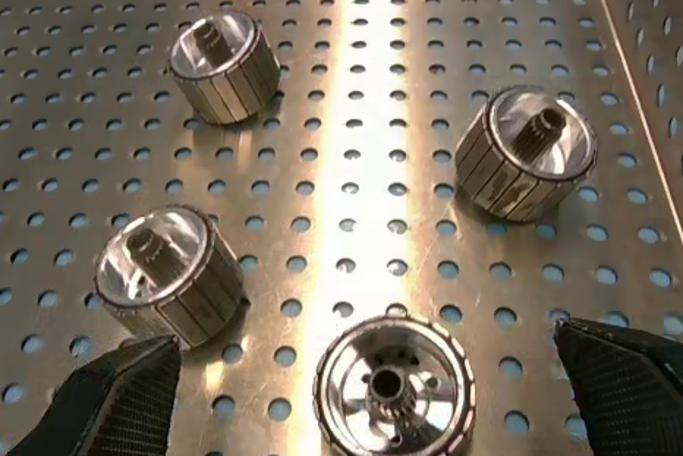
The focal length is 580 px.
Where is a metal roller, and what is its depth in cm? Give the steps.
Position in the image: (167, 277)
Endpoints: (131, 223), (208, 338)
Size in the image = √((208 − 131)² + (338 − 223)²) = 138 px
Real size ≈ 3.6 cm
Depth = focal length × real size ÷ size in the image = 580 × 3.6 ÷ 138 = 15.1 cm
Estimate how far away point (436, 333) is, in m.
0.14
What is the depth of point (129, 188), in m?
0.20
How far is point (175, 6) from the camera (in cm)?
24.4
